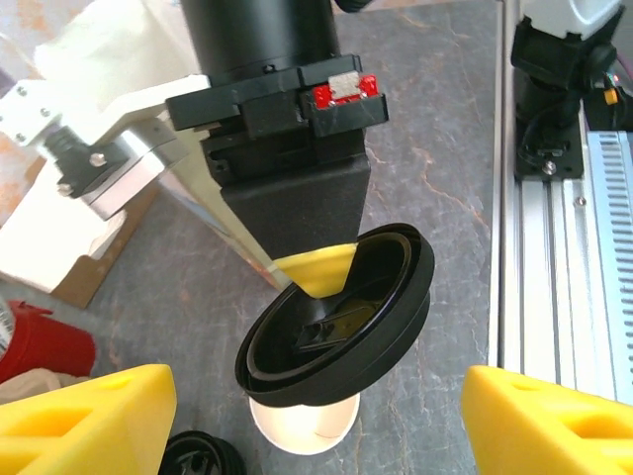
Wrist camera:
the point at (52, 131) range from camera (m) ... 0.144
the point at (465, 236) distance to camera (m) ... 0.444
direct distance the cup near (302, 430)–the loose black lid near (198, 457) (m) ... 0.127
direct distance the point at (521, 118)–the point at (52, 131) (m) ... 0.503
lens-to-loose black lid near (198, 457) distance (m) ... 0.363
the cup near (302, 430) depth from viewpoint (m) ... 0.306
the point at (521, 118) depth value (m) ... 0.480
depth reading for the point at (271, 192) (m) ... 0.148
